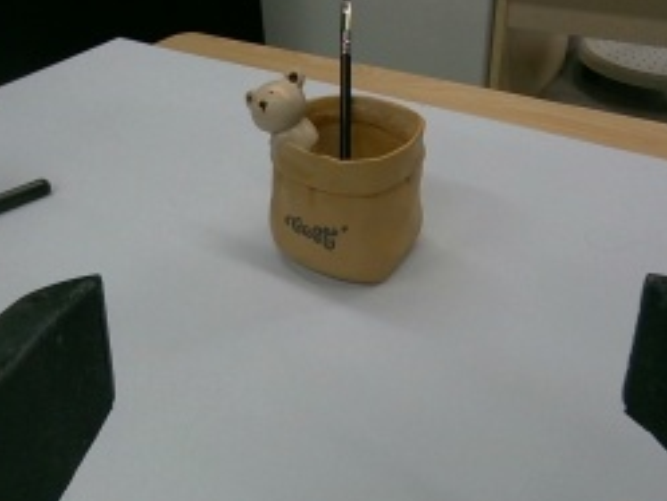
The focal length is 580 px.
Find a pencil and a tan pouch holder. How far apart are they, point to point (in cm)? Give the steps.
Pencil: pixel (346, 1), depth ≈ 32.2 cm
Tan pouch holder: pixel (346, 204), depth ≈ 28.0 cm
Difference across the image ≈ 11.7 cm
Depth difference = 32.2 − 28.0 = 4.2 cm
Distance = √(difference across the image² + depth difference²) = √(11.7² + 4.2²) = 12.4 cm
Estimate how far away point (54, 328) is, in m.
0.075
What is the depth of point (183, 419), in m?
0.255
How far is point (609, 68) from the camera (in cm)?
173.6
